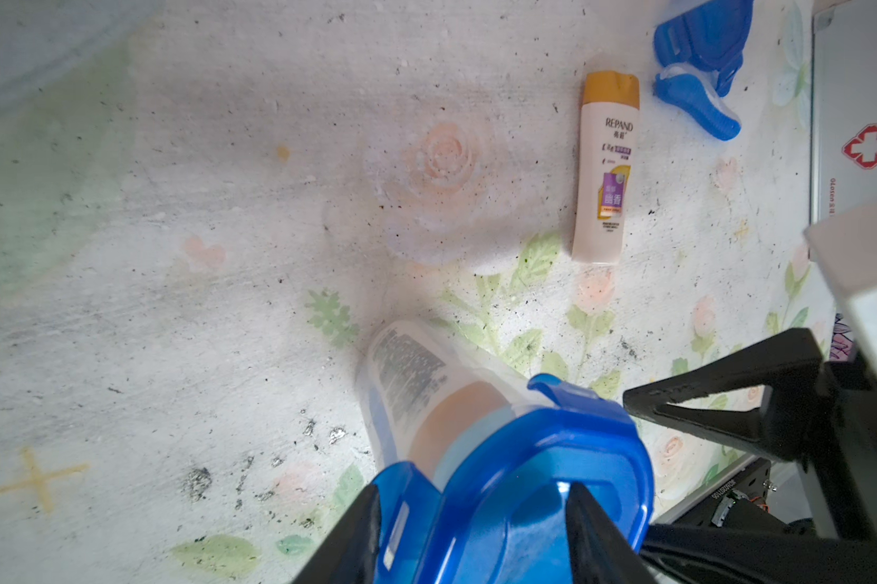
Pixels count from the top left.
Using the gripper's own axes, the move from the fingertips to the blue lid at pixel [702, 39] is 177 mm to the right, 137 mm up and 275 mm forward.
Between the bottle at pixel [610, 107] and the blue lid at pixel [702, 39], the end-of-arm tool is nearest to the bottle.
